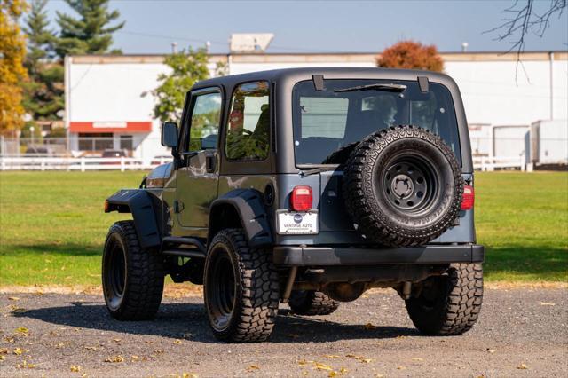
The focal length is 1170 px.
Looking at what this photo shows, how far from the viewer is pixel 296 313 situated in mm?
11414

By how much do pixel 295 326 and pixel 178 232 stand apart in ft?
4.39

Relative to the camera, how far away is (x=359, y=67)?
29.8ft

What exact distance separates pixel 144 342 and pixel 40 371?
58.7 inches

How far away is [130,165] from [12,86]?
308 inches

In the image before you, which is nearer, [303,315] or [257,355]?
[257,355]

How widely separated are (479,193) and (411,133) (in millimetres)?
32403

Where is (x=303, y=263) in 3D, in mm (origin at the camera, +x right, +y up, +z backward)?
(145, -537, -8453)

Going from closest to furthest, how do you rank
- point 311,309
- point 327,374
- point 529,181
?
point 327,374, point 311,309, point 529,181

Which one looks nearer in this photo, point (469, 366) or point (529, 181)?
point (469, 366)

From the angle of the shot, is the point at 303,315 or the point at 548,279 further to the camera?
the point at 548,279

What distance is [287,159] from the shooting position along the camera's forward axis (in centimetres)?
863

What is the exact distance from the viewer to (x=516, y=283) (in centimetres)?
1431

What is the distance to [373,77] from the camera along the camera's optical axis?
30.0 feet

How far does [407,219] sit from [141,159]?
58418mm

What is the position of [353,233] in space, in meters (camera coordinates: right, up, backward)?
(0.52, -0.33, -8.71)

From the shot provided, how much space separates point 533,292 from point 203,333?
4.72 meters

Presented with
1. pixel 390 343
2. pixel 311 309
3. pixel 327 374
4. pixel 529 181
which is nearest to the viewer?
pixel 327 374

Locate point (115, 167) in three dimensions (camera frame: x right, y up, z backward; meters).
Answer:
(-9.49, 1.23, -65.88)

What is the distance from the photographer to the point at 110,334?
31.4ft

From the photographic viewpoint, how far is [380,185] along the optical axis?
836 centimetres

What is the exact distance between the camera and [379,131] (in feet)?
27.9

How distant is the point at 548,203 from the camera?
34188mm
